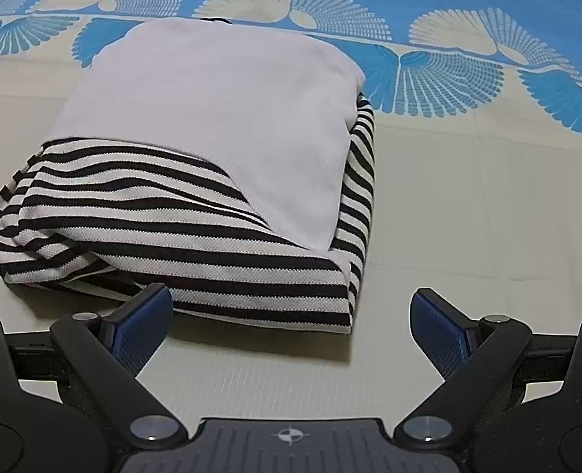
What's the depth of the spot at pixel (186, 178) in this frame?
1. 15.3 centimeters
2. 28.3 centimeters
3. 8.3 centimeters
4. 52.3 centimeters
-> 2
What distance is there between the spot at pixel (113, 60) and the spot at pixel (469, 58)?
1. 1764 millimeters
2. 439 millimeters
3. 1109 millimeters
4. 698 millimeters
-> 2
